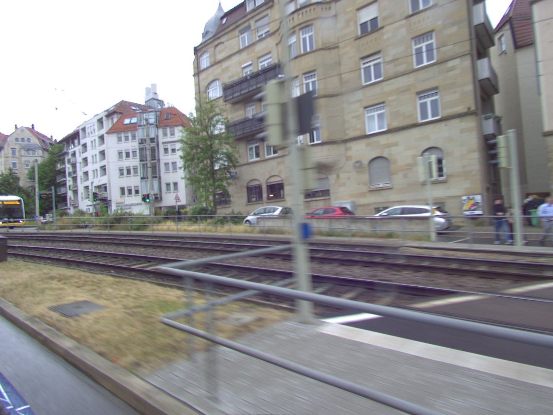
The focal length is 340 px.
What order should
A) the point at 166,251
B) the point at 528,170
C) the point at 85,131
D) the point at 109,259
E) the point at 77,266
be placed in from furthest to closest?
1. the point at 85,131
2. the point at 528,170
3. the point at 166,251
4. the point at 109,259
5. the point at 77,266

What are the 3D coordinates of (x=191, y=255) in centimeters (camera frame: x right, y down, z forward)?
(-299, 161, 1200)

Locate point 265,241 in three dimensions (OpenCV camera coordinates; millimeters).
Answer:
(-451, 1312, 13812)

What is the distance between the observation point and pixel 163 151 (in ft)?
183

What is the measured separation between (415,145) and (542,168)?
15.9 m

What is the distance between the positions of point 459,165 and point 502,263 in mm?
13116

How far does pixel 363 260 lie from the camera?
29.6ft

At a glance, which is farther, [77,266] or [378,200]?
[378,200]

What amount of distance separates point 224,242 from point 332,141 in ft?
43.4

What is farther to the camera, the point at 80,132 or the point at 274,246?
the point at 80,132

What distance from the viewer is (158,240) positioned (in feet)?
56.1

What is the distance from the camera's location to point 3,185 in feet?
220

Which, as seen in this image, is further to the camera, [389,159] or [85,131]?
[85,131]

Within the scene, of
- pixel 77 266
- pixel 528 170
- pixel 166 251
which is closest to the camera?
pixel 77 266

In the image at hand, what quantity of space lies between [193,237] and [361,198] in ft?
41.0

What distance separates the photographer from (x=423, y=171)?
12617 millimetres

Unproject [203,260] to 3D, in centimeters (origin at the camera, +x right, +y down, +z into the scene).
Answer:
(-225, 160, 1060)

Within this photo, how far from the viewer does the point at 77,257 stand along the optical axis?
41.8 ft

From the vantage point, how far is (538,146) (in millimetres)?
29617

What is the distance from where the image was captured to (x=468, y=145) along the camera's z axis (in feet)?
64.8

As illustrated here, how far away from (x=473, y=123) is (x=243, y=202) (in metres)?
18.7

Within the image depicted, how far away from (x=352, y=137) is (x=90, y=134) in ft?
193

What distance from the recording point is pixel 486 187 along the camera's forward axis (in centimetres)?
2016
